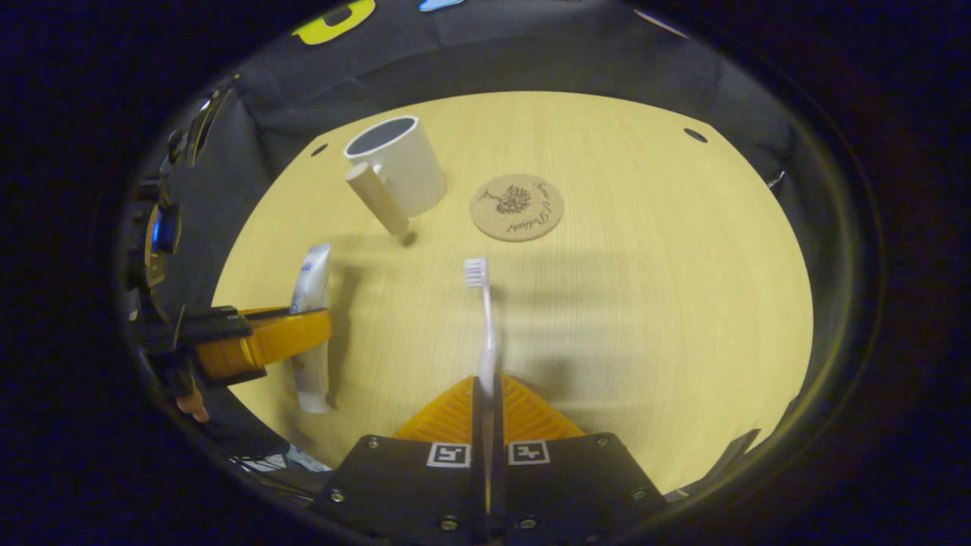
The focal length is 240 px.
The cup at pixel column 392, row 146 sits 141 mm from the camera.
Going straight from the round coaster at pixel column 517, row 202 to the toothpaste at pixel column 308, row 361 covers 214 mm.
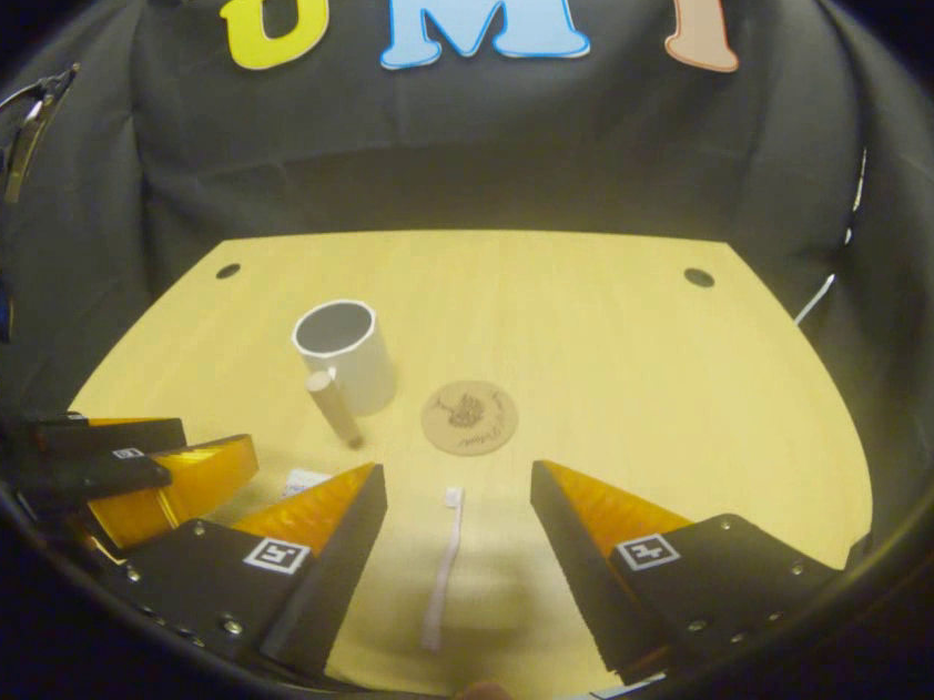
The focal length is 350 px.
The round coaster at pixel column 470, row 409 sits 289 mm from the camera.
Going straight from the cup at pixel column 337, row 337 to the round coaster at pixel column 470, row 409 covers 138 mm.
